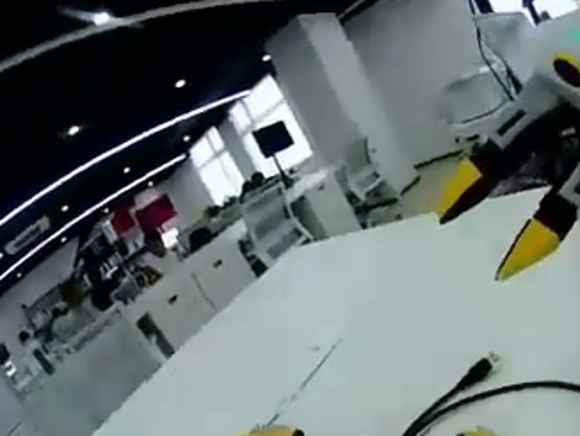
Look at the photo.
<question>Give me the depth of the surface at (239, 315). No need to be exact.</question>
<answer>99 centimetres</answer>
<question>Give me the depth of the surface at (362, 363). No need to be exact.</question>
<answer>48 centimetres</answer>
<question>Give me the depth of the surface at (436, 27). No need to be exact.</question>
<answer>407 centimetres</answer>
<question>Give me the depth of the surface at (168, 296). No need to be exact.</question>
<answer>233 centimetres</answer>
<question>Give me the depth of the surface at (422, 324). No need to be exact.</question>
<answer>49 centimetres</answer>
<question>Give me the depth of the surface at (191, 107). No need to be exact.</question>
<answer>535 centimetres</answer>
